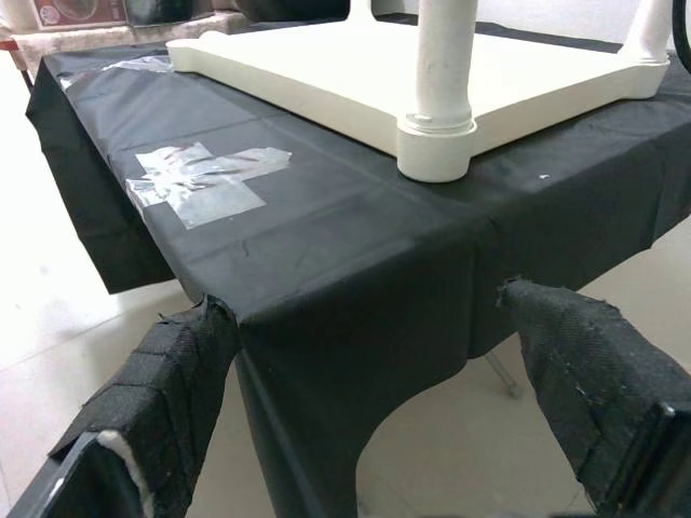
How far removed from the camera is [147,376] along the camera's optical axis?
0.231ft

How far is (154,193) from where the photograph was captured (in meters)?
0.322

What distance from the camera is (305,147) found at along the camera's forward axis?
1.274 feet

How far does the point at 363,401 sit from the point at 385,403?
1.9cm

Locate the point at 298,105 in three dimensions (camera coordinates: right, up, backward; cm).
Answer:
(-5.6, 16.0, -45.6)

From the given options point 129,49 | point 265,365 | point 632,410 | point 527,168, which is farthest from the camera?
point 129,49

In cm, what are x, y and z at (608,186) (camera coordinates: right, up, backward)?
(20.4, 5.7, -34.8)

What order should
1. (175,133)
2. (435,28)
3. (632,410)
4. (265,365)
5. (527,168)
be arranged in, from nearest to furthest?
(632,410)
(265,365)
(435,28)
(527,168)
(175,133)

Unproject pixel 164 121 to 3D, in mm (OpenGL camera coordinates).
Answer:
(-200, 145, -462)

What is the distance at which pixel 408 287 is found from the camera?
0.845 ft

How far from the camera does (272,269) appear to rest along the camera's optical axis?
240 millimetres

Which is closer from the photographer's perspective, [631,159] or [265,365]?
[265,365]

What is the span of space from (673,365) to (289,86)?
17.88 inches

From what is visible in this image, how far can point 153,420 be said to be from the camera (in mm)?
67

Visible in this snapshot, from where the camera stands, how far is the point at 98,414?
63mm

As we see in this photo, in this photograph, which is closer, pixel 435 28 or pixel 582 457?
pixel 582 457

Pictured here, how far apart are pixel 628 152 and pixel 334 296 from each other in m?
0.291

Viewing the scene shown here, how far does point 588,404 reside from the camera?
0.239ft

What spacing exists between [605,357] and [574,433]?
1.6 cm

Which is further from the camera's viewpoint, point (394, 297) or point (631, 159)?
point (631, 159)

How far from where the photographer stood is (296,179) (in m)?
0.334

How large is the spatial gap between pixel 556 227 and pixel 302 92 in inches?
10.85

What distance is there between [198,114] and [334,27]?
0.411 meters
